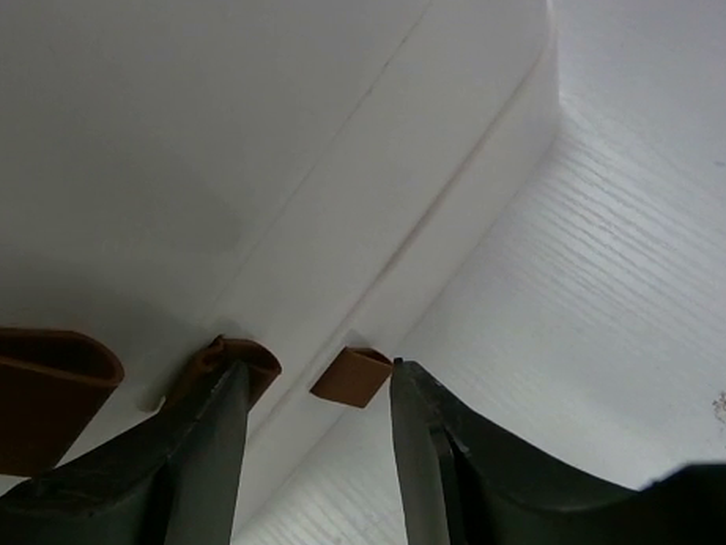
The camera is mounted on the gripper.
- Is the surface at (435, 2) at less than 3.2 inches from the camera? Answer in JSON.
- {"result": false}
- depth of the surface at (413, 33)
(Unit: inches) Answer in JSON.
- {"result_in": 5.0}
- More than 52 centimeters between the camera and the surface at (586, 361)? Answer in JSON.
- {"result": false}
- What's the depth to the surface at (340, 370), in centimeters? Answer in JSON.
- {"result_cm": 21.0}
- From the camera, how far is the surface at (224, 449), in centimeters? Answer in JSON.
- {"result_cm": 12.6}
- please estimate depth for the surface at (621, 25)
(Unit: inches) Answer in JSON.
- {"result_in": 10.1}
